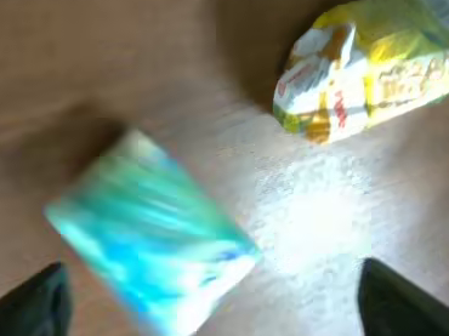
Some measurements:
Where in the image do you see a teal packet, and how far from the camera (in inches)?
(149, 237), 5.9 inches
